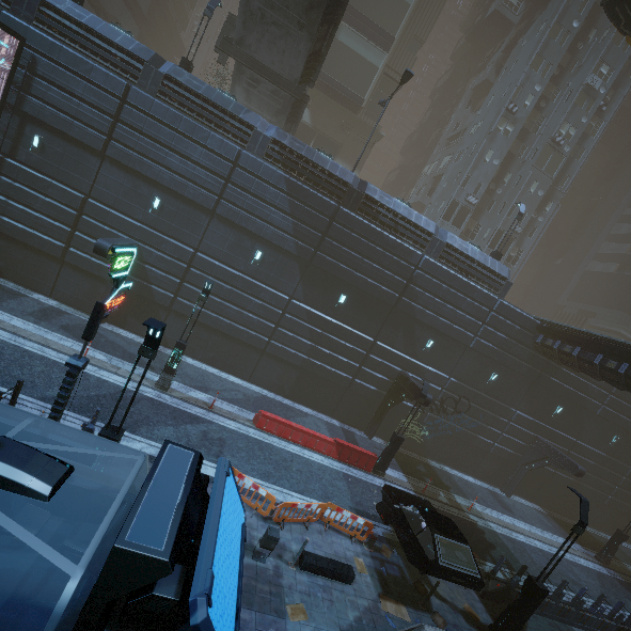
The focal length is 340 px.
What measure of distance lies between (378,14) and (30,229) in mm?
35232

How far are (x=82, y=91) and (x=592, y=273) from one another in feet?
194

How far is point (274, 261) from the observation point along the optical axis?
65.5 ft

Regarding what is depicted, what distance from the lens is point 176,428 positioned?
1342cm

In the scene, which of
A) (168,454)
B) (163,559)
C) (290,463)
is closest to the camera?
(163,559)

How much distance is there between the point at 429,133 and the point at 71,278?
48.8 meters

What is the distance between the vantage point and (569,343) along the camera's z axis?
2103 centimetres

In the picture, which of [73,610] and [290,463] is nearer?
[73,610]

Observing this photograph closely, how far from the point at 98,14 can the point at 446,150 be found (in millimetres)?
37788

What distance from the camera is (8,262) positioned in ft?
58.5

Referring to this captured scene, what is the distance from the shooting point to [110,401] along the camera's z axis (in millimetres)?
12921

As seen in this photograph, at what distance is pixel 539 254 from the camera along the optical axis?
53127 mm

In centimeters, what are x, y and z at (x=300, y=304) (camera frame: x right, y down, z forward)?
(-94, -60, 2052)

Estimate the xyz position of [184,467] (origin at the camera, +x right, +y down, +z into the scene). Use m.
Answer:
(-1.90, 2.19, 4.80)

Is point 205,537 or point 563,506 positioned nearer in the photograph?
point 205,537

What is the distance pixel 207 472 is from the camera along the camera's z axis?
12.0 metres

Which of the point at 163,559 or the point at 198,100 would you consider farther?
the point at 198,100

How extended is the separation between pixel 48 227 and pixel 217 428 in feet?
45.6

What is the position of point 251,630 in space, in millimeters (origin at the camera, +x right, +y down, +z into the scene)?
(-1529, 7472, 7841)

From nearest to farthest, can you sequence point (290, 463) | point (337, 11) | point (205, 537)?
point (205, 537)
point (290, 463)
point (337, 11)

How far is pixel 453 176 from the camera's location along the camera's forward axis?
3633 cm

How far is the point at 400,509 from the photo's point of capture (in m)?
12.5

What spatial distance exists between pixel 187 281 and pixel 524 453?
26.4 metres
